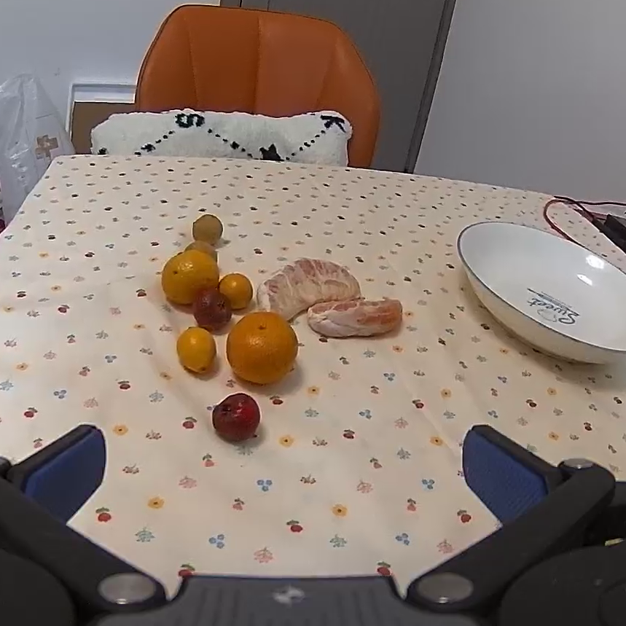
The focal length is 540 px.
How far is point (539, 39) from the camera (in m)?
1.414
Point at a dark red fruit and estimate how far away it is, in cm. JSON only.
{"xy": [239, 414], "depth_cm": 27.4}
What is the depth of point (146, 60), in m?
0.886
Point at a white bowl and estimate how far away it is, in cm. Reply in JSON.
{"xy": [558, 296], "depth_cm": 47.8}
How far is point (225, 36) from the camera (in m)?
0.966
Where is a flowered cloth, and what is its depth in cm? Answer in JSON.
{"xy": [65, 329], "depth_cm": 33.0}
